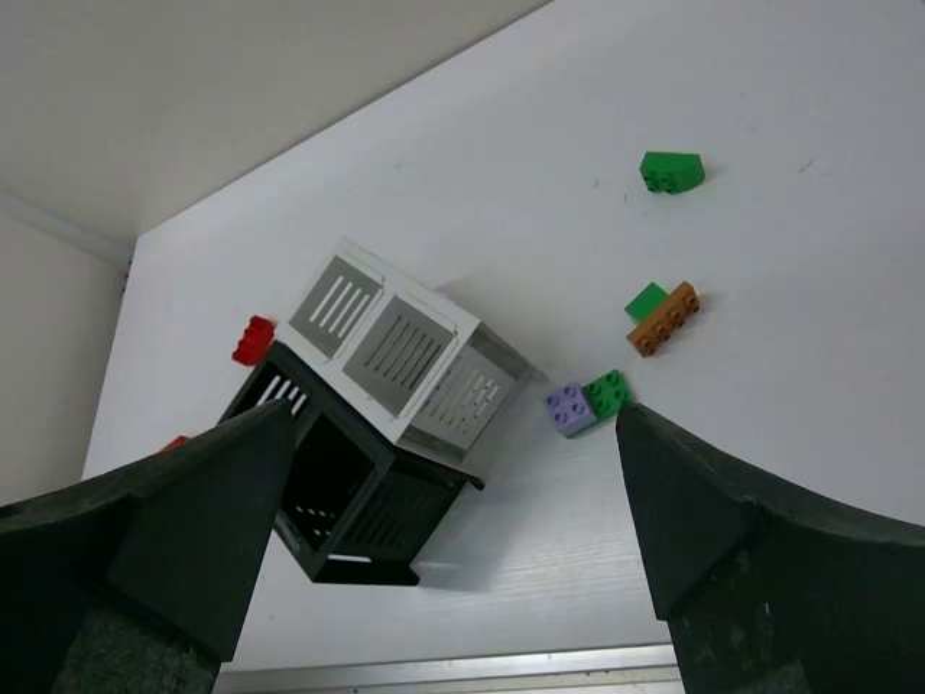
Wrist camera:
Suppose someone nudged the green lego @ (669, 172) closer to the gripper. In the camera's view, would it shift left or right? Left
Shifting the gripper to the camera's left: is that moving closer to the purple lego @ (570, 411)? No
